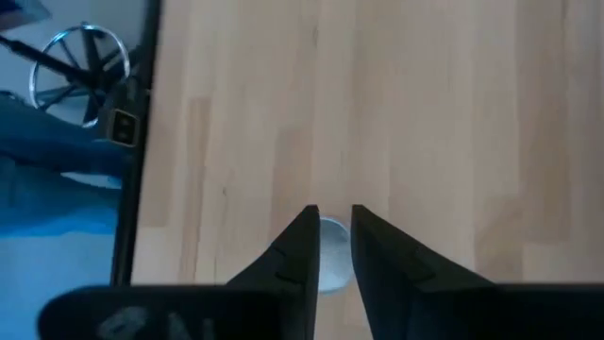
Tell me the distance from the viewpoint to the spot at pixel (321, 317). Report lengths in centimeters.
About 36 centimeters

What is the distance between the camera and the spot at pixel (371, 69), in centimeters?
About 38 centimeters

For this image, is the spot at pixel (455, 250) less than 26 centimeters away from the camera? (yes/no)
No

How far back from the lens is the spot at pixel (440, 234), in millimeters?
About 345 millimeters

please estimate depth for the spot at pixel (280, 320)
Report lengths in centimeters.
About 4 centimeters

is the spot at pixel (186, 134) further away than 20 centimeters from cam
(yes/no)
Yes

